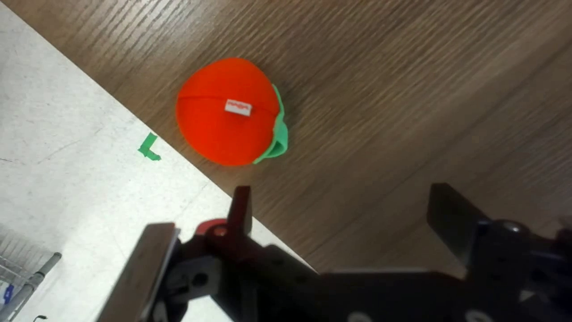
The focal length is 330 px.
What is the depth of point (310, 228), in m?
0.223
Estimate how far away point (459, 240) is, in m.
0.128
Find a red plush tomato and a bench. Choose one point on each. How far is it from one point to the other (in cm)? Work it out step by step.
Red plush tomato: at (224, 124), depth: about 14.7 cm
Bench: at (380, 112), depth: about 19.4 cm
Offset in the image plane: about 8.4 cm
Depth offset = 19.4 - 14.7 = 4.7 cm
Total distance = sqrt(offset in the image plane^2 + depth offset^2) = sqrt(8.4^2 + 4.7^2) = 9.6 cm
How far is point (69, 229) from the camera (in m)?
1.065
